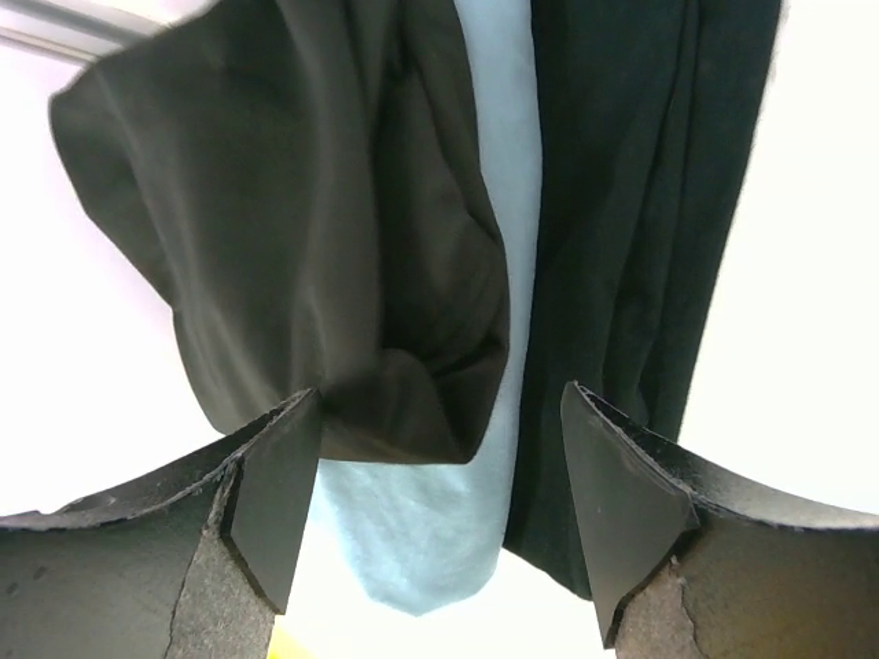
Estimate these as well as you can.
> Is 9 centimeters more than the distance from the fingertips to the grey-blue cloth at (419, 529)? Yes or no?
Yes.
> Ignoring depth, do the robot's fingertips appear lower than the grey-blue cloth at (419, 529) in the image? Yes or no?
No.
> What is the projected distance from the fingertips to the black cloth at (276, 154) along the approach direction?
About 8.0 centimeters, forward only.
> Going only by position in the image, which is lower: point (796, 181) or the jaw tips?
In the image, the jaw tips appear lower than point (796, 181).
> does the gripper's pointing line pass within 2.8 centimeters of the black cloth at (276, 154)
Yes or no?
No.
